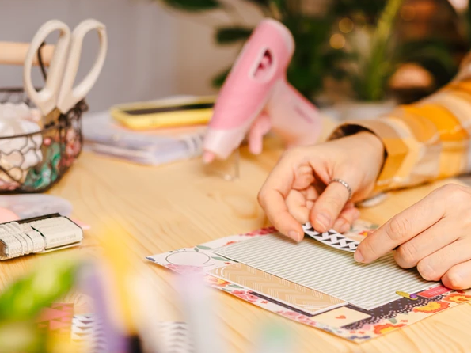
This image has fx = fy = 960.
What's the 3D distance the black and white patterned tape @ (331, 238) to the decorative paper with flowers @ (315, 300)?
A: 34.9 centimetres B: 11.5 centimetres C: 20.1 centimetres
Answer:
B
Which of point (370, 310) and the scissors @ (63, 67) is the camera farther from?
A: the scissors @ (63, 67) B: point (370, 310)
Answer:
A
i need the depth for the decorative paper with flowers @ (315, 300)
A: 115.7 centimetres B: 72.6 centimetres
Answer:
B
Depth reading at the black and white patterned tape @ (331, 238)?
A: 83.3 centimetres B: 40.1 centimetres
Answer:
A
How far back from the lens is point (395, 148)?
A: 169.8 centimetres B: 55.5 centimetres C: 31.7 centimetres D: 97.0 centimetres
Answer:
D
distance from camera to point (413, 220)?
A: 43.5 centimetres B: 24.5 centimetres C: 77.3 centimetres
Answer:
C
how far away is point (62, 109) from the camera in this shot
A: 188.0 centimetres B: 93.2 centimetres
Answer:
B
